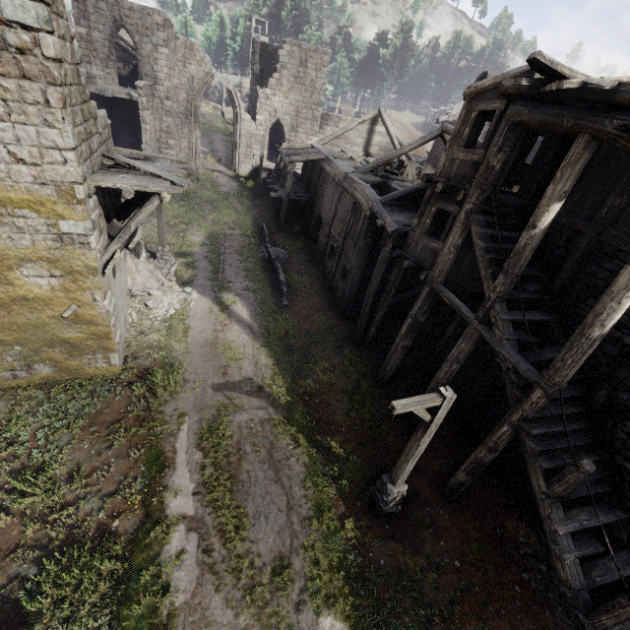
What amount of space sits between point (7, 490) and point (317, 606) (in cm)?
839

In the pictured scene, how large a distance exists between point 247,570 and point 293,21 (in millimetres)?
80596

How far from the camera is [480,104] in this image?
9.12 m

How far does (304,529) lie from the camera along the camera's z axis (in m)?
8.36

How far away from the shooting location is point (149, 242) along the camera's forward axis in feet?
60.8

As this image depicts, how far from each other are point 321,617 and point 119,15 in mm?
35223

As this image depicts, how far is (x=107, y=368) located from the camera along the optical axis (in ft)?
36.0

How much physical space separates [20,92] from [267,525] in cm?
1140

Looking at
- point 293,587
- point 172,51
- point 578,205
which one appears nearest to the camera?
point 293,587

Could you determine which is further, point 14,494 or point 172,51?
point 172,51

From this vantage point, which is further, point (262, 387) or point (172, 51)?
point (172, 51)

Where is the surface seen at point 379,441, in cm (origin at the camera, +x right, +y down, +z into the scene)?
(228, 447, 1114)

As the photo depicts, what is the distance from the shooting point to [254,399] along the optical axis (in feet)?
37.3

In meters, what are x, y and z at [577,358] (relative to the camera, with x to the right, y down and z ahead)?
(5.46, 0.91, 6.55)

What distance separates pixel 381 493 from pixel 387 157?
643 inches

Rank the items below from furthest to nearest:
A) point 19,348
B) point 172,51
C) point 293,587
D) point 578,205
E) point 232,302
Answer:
point 172,51, point 232,302, point 19,348, point 578,205, point 293,587

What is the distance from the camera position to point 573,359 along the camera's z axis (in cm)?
660

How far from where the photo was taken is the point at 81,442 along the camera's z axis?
364 inches

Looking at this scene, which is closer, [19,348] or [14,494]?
[14,494]

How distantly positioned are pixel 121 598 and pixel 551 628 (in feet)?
33.0

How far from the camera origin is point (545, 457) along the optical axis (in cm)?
730

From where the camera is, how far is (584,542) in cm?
698

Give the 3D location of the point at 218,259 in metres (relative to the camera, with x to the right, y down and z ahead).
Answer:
(-5.70, -3.27, 18.52)
